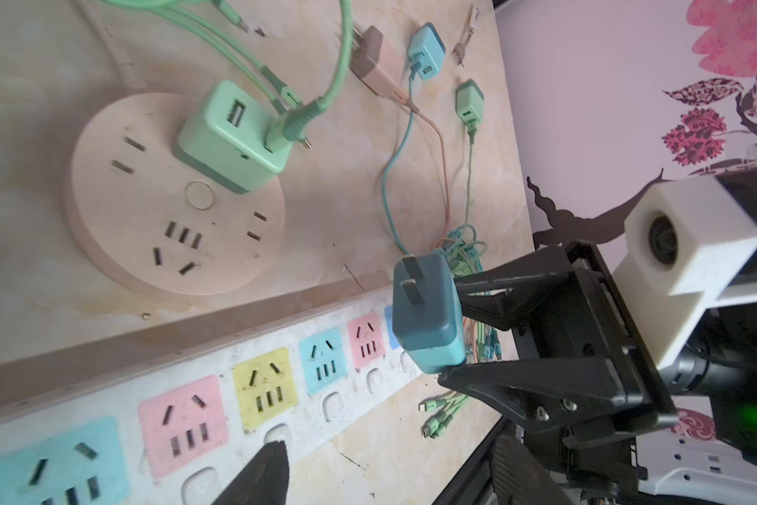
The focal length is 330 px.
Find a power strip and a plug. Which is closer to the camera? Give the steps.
Power strip: pixel (67, 493), depth ≈ 12.6 cm
Plug: pixel (218, 145), depth ≈ 15.0 cm
Depths: 12.6 < 15.0
Answer: power strip
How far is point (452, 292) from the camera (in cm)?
15.0
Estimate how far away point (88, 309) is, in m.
0.16
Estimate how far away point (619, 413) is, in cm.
16.4
